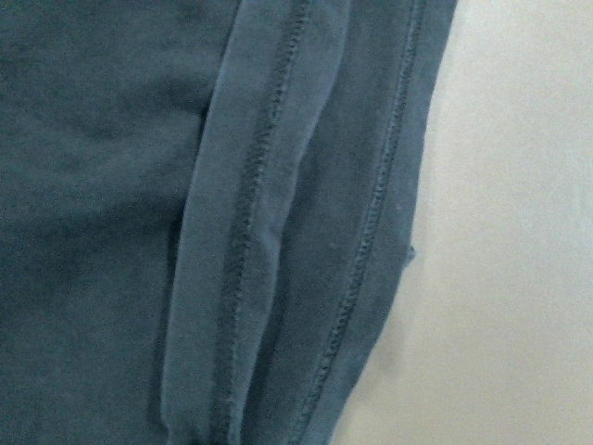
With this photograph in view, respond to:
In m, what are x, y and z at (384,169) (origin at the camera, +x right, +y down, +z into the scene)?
(0.032, -0.019, 0.157)

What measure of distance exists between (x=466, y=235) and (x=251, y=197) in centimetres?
9.9

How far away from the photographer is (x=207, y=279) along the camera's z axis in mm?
140

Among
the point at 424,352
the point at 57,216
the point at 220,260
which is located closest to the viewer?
the point at 57,216

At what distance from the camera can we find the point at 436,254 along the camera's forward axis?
7.07 inches

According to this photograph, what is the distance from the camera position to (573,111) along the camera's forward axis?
0.208 meters

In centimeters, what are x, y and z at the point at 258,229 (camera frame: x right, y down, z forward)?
(-1.3, 0.3, 14.2)

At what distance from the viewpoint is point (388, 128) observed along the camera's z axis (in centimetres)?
16.0

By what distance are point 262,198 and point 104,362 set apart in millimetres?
71

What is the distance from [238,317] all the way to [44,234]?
6.2 centimetres

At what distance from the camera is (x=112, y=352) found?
0.133 meters

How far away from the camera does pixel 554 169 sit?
0.666 feet

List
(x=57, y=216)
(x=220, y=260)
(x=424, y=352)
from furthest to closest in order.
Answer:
(x=424, y=352) → (x=220, y=260) → (x=57, y=216)

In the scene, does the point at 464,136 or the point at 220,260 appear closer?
the point at 220,260

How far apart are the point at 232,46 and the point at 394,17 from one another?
0.067 meters

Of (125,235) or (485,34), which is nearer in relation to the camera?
(125,235)

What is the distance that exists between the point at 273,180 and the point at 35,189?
69 mm

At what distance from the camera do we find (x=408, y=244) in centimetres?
15.9

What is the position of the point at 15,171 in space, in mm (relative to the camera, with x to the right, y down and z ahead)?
(-77, -14, 117)

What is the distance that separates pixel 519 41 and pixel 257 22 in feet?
0.421

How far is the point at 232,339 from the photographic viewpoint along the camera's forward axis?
140 mm

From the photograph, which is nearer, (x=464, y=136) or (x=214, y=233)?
(x=214, y=233)

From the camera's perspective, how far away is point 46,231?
120mm
